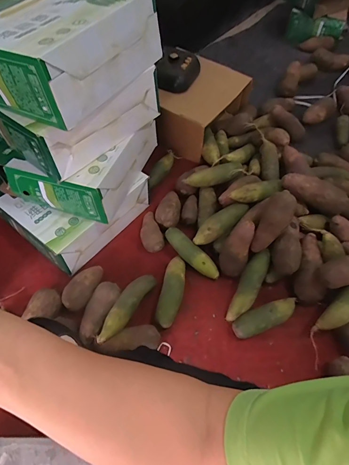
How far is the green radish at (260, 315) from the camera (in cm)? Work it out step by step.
Edges: (232, 329), (295, 304)
Real size ≈ 17.5 cm
Size in pixels = √((295 - 232)² + (329 - 304)²) = 68 px
Focal length ≈ 310 px
Distance from the camera = focal length × real size / size in pixels = 310 × 17.5 / 68 = 79.8 cm
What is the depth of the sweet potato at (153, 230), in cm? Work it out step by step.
Edges: (144, 215), (160, 250)
Real size ≈ 11.7 cm
Size in pixels = √((160 - 144)² + (250 - 215)²) = 38 px
Distance from the camera = focal length × real size / size in pixels = 310 × 11.7 / 38 = 95.4 cm
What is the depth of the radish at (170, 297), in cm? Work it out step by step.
Edges: (180, 257), (163, 328)
Real size ≈ 19.6 cm
Size in pixels = √((180 - 163)² + (328 - 257)²) = 73 px
Distance from the camera = focal length × real size / size in pixels = 310 × 19.6 / 73 = 83.2 cm
